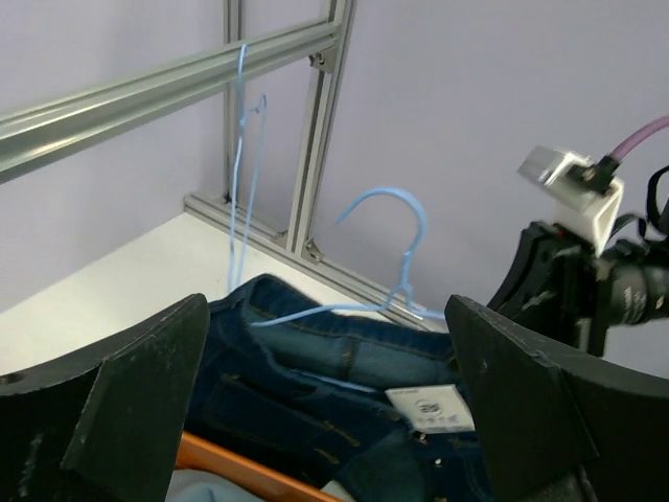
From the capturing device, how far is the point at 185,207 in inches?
37.88

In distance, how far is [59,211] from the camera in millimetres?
695

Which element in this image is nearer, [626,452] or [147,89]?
[626,452]

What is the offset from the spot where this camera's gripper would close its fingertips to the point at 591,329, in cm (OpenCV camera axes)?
(17.9, 3.3, 13.1)

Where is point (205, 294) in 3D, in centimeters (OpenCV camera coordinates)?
(-26.0, 7.9, 81.0)

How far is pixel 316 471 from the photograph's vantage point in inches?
18.06

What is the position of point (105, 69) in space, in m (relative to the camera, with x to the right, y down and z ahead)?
(-0.366, -0.294, 0.639)

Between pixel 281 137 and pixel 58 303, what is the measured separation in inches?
21.28

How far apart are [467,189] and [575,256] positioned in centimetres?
45.1

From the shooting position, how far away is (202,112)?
0.860m

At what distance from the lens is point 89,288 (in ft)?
2.525

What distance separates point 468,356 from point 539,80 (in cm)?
56.6

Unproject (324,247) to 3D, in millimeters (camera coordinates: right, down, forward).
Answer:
(-27, -17, 946)

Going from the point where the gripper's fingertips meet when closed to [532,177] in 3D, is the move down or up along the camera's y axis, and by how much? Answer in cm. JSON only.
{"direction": "up", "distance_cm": 7.2}

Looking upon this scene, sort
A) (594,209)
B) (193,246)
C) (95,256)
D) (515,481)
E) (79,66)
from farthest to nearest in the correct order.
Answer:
(193,246) > (95,256) > (79,66) > (594,209) > (515,481)

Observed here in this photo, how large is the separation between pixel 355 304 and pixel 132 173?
51.5cm

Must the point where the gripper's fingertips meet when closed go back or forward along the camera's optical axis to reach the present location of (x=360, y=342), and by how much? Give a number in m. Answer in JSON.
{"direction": "forward", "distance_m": 0.209}

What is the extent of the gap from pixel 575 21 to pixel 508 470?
23.51 inches

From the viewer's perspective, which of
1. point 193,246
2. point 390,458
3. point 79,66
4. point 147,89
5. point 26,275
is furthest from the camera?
point 193,246

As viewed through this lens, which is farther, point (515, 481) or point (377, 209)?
point (377, 209)

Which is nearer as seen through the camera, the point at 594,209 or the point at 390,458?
the point at 594,209

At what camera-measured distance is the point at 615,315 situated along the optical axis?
0.280 m

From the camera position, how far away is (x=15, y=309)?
71.0 centimetres

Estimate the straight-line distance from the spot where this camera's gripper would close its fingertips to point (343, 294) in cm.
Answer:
73.0

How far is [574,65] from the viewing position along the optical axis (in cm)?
53.4

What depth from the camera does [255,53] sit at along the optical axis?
0.433 m

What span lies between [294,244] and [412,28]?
458 mm
